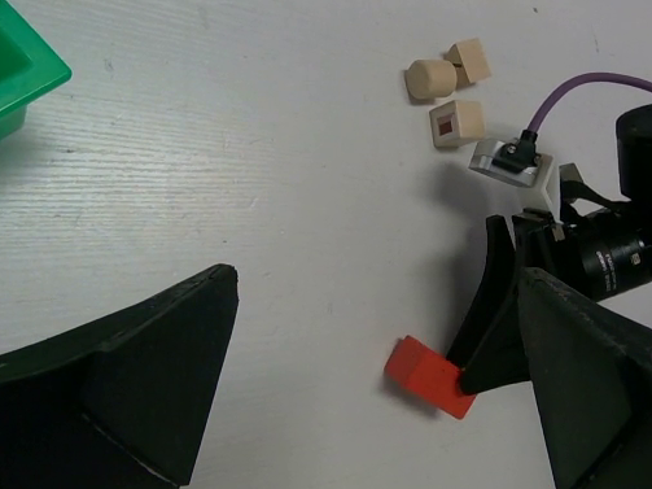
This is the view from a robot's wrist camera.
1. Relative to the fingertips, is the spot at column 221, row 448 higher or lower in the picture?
lower
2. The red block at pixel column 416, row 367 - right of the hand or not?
yes
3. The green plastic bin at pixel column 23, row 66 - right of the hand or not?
no
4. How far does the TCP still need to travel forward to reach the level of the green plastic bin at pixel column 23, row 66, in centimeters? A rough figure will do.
approximately 8 cm
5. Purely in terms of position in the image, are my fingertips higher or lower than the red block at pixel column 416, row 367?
higher
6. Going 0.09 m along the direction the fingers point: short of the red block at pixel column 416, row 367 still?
no
